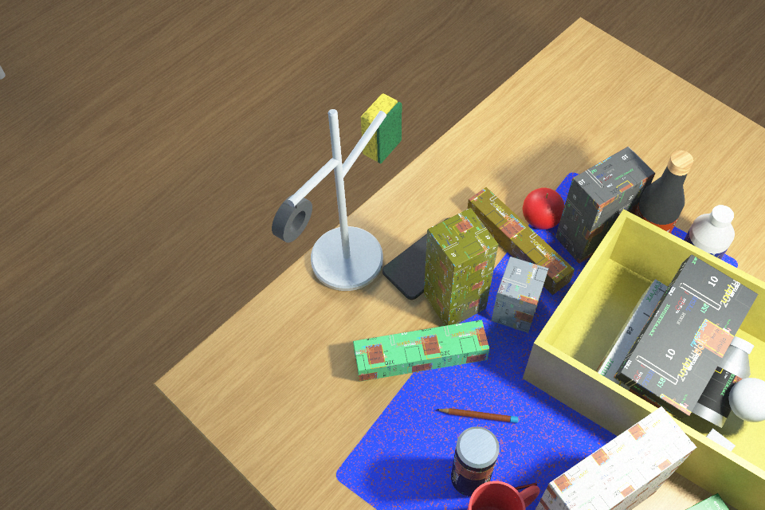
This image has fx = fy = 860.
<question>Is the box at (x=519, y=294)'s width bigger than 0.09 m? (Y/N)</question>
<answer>N</answer>
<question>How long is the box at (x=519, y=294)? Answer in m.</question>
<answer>0.1</answer>
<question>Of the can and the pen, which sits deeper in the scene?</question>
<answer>pen</answer>
